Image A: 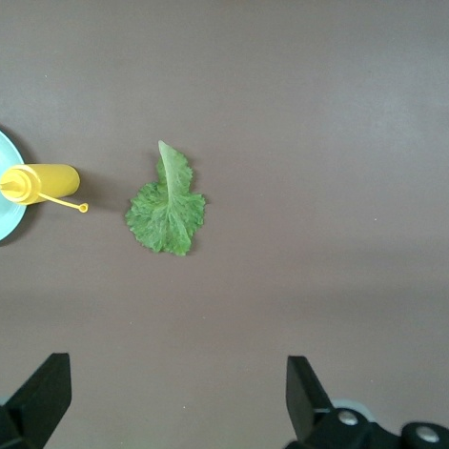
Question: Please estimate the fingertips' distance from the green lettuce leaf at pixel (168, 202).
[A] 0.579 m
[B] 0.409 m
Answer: B

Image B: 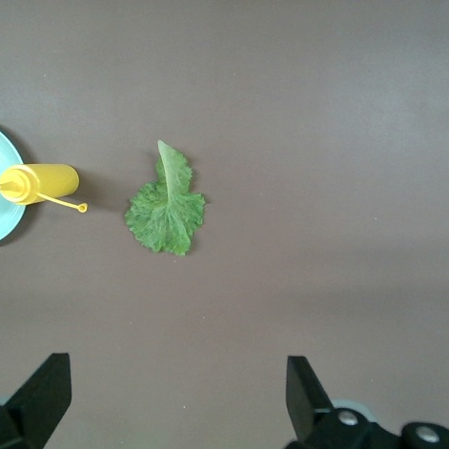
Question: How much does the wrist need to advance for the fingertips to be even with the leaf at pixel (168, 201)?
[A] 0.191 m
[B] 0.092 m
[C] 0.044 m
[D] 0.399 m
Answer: D

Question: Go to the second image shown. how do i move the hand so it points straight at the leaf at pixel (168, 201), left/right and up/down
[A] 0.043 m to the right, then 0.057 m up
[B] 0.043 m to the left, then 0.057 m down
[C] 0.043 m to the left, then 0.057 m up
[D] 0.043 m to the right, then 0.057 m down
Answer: C

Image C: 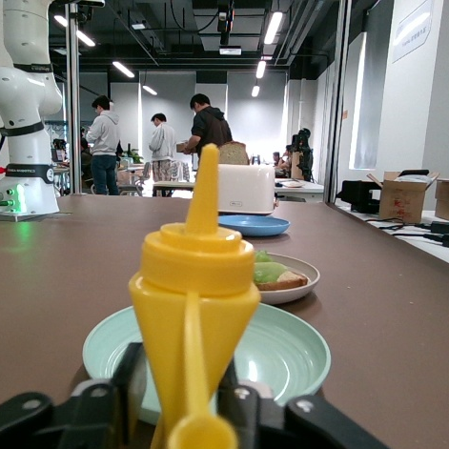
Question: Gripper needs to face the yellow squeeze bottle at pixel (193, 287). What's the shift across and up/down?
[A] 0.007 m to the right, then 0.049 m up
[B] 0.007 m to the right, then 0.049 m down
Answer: A

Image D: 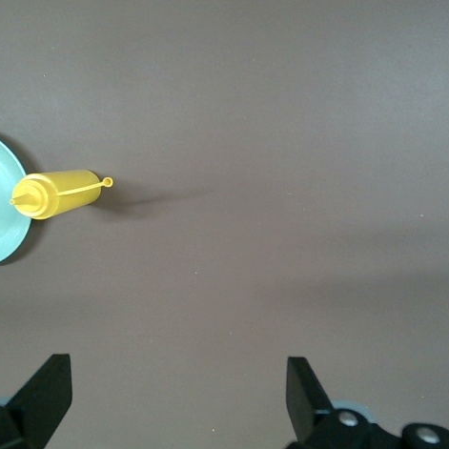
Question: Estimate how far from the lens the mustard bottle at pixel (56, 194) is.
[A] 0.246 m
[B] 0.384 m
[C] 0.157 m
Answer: B

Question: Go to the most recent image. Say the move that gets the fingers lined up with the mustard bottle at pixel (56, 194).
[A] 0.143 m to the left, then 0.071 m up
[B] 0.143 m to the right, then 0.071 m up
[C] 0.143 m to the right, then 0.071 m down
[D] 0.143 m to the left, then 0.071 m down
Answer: A

